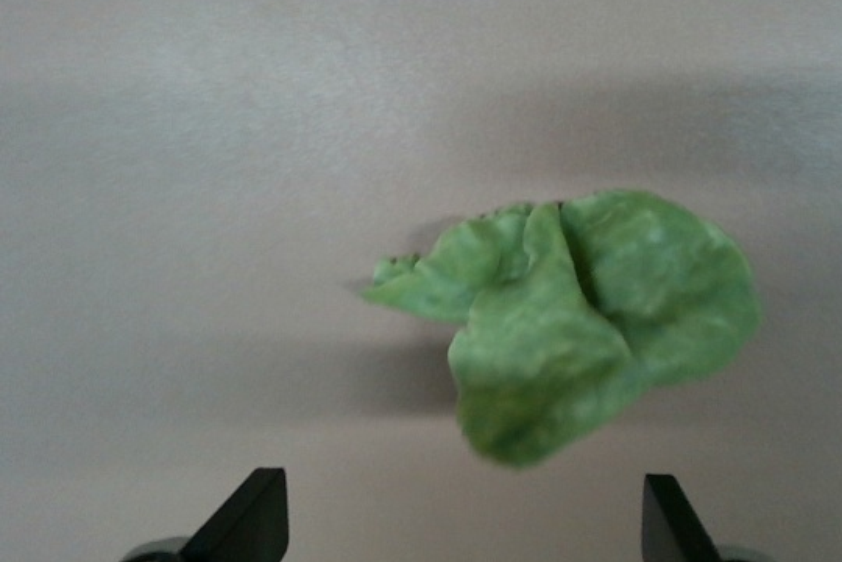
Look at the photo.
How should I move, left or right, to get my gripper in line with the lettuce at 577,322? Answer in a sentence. To grasp the lettuce at 577,322, the jaws have to slide right.
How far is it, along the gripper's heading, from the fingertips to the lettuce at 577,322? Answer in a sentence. The forward distance from the fingertips along the gripper's pointing direction to the lettuce at 577,322 is 30 millimetres.
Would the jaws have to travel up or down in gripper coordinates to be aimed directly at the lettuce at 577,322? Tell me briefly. You'd move up.
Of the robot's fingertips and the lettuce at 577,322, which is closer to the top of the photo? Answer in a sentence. The lettuce at 577,322 is closer to the top edge than the robot's fingertips.
